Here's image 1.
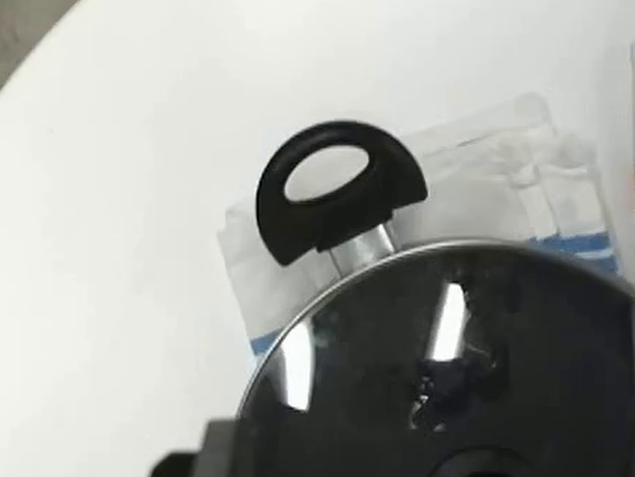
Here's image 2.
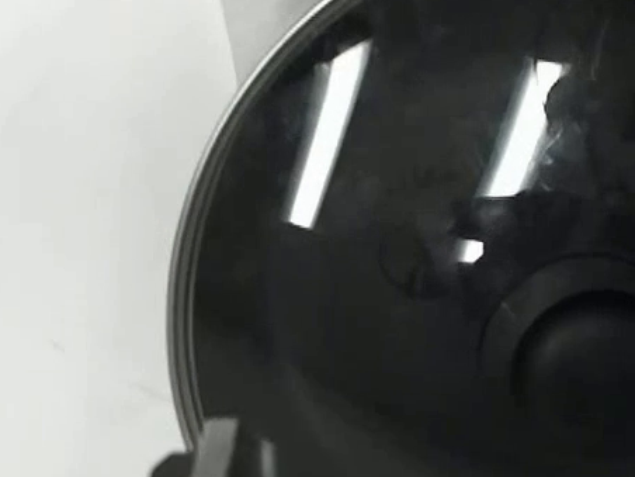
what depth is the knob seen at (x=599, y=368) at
The knob seen at (x=599, y=368) sits about 27.2 centimetres away.

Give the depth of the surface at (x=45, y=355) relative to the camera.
The depth is 45.7 centimetres.

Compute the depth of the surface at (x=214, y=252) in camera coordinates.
I'd estimate 33.5 centimetres.

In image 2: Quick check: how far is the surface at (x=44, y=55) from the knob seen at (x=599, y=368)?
Close to 28.0 centimetres.

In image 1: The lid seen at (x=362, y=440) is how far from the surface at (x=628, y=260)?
Roughly 18.6 centimetres.

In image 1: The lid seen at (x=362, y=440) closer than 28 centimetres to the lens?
no

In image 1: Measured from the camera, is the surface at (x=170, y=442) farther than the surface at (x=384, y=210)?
yes

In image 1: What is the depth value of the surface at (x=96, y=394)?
Approximately 63.8 centimetres.

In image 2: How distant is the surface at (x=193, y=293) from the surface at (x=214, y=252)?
~1.5 centimetres

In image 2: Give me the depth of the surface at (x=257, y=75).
It's roughly 31.6 centimetres from the lens.

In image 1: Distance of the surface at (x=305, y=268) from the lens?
About 60.9 centimetres from the camera.

